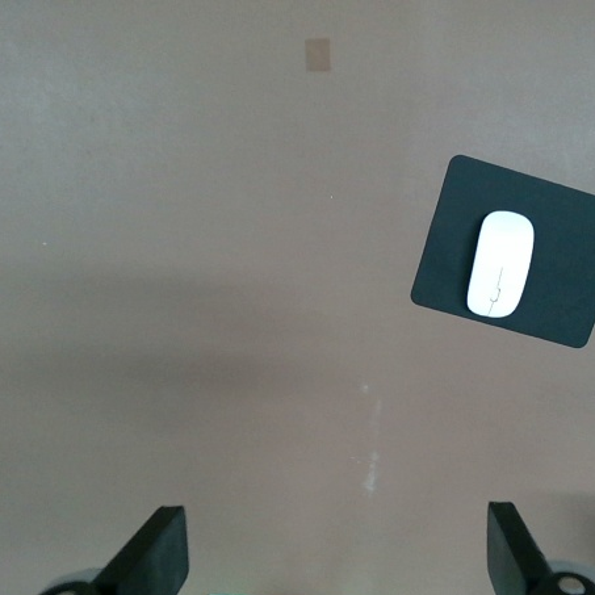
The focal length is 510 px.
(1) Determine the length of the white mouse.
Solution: Roughly 11.0 cm.
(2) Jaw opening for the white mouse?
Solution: Roughly 5.6 cm.
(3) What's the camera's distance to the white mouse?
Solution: Roughly 52.1 cm.
